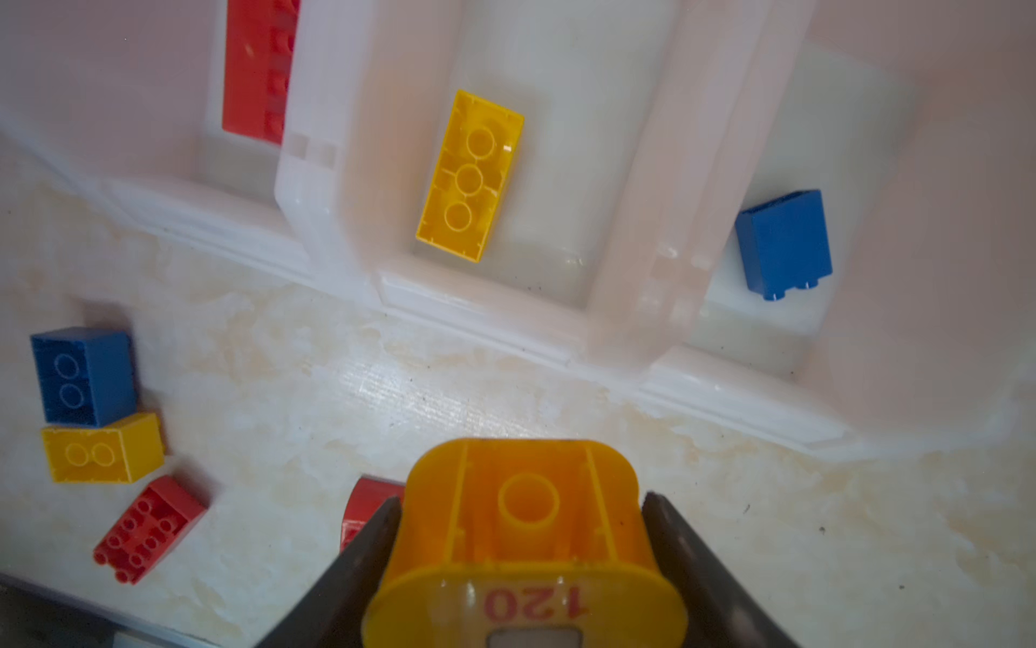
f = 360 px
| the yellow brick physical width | 3 cm. |
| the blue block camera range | 17 cm. |
